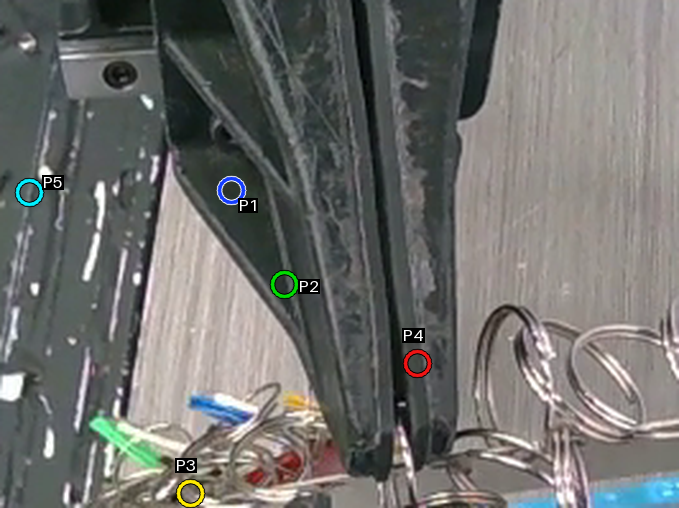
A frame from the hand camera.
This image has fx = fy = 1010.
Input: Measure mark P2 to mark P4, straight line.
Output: 36 millimeters.
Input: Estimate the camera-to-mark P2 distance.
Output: 164 millimeters.
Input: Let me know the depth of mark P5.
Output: 507 millimeters.
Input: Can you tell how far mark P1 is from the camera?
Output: 177 millimeters.
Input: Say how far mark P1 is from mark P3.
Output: 53 millimeters.
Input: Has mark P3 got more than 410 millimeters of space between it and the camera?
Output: Nope.
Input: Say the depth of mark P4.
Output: 134 millimeters.
